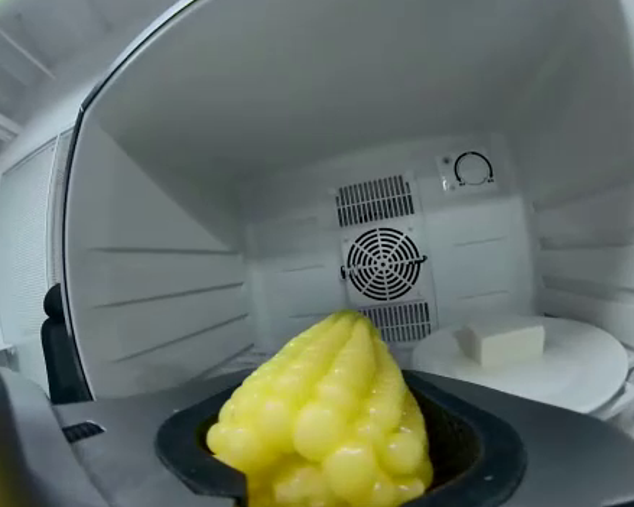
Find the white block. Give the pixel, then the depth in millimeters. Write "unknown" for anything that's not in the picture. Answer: (x=501, y=340), 110 mm
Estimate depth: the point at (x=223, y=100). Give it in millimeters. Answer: Roughly 144 mm.
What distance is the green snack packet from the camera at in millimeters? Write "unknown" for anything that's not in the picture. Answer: unknown
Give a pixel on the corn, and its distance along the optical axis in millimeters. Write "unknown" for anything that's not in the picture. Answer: (x=324, y=460), 43 mm
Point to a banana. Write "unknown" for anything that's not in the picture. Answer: unknown
